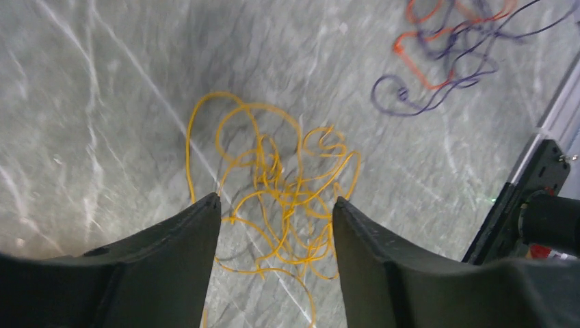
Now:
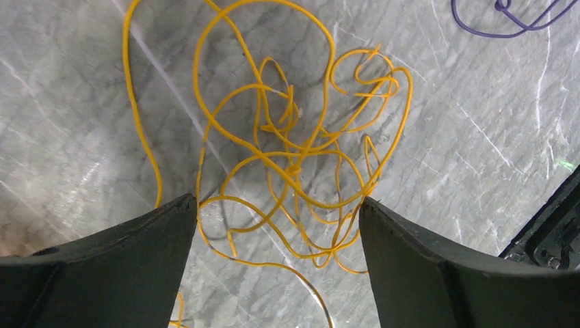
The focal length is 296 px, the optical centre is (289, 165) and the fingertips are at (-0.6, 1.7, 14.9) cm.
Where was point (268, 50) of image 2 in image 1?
[261, 133]
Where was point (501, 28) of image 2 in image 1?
[409, 110]
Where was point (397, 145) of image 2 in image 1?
[352, 189]
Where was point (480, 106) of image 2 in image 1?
[407, 159]
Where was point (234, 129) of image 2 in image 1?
[241, 182]
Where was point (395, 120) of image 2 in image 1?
[348, 172]
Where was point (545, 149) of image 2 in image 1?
[465, 187]
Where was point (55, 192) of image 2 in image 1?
[126, 229]
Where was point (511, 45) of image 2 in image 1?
[419, 119]
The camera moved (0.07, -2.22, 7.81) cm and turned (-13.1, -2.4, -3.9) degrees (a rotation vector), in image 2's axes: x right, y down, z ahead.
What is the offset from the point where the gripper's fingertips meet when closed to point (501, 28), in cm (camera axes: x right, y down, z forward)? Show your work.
Match in image 1: (409, 110)
Lens distortion: small
Without the rotation = (409, 110) rotated by (13.1, 2.4, 3.9) degrees = (439, 44)
Shift in x = 439 - 501 = -62 px
Pixels from centre = 439 - 289 = 150 px
Depth = (focal length * move right - pixels from centre * move ahead) / shift = (296 * 0.07 - 150 * 7.81) / (-62) = (20.72 - 1171.5) / (-62) = -1150.78 / (-62) = 18.6 cm
Right of the camera ≈ 13.6 cm
Down from the camera ≈ -8.7 cm
From the fingertips = (right, down, depth) - fingertips = (13.6, -8.7, 18.6) - (-0.6, 1.7, 14.9) = (14.2, -10.4, 3.7) cm
If I closed now, would that point be between the fingertips? no
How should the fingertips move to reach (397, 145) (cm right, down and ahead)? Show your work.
Match in image 1: (352, 189)
Lens distortion: small
Without the rotation = (352, 189) rotated by (13.1, 2.4, 3.9) degrees = (366, 126)
Shift in x = 366 - 397 = -31 px
Pixels from centre = 366 - 289 = 77 px
Depth = (focal length * move right - pixels from centre * move ahead) / shift = (296 * 0.07 - 77 * 7.81) / (-31) = (20.72 - 601.37) / (-31) = -580.65 / (-31) = 18.7 cm
Right of the camera = (x - centre x) * depth / focal length = (397 - 289) * 18.7 / 296 = 6.8 cm
Down from the camera = (y - centre y) * depth / focal length = (145 - 165) * 18.7 / 296 = -1.3 cm
From the fingertips = (right, down, depth) - fingertips = (6.8, -1.3, 18.7) - (-0.6, 1.7, 14.9) = (7.4, -3.0, 3.8) cm
If I closed now, would that point be between the fingertips? no
